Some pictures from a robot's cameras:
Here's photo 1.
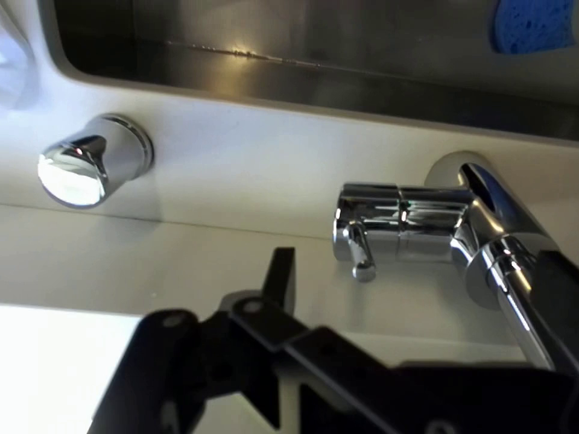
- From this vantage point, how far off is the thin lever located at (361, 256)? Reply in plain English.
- From where the picture was taken, the thin lever located at (361, 256) is about 9.9 inches away.
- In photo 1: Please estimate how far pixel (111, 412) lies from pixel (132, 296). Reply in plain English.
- As the crow flies, pixel (111, 412) to pixel (132, 296) is 7.9 inches.
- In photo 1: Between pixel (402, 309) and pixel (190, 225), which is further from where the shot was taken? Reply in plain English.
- Of the pair pixel (190, 225) and pixel (402, 309), the one farther out is pixel (190, 225).
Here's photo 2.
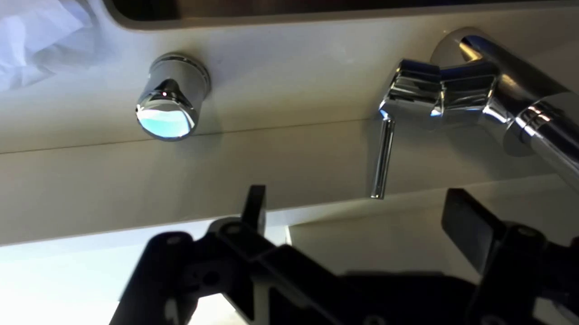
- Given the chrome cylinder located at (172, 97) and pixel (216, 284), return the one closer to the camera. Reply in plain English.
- The nearer to the camera, of the chrome cylinder located at (172, 97) and pixel (216, 284), is pixel (216, 284).
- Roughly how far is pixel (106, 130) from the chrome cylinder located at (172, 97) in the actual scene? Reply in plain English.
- A straight line from pixel (106, 130) to the chrome cylinder located at (172, 97) would be 4.2 inches long.
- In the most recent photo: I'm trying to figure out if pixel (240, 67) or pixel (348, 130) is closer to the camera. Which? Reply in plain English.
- For pixel (240, 67) versus pixel (348, 130), closer to the camera is pixel (240, 67).
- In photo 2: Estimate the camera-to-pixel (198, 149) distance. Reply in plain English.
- The camera is separated from pixel (198, 149) by 11.5 inches.
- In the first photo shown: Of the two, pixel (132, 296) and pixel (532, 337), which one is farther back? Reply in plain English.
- Depth comparison of pixel (132, 296) and pixel (532, 337): the farther is pixel (132, 296).
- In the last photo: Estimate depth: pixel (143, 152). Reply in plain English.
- Pixel (143, 152) sits 11.3 inches from the camera.
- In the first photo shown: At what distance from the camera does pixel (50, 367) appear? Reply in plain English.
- The depth of pixel (50, 367) is 11.2 inches.
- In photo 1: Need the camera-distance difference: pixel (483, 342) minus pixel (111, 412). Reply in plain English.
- The distance from the camera to pixel (483, 342) exceeds that to pixel (111, 412) by 7.1 inches.
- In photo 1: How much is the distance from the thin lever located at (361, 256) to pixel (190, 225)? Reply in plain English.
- A string stretched from the thin lever located at (361, 256) to pixel (190, 225) would measure 5.9 inches.
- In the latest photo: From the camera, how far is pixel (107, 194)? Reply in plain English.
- Measured from the camera, pixel (107, 194) is 10.0 inches away.
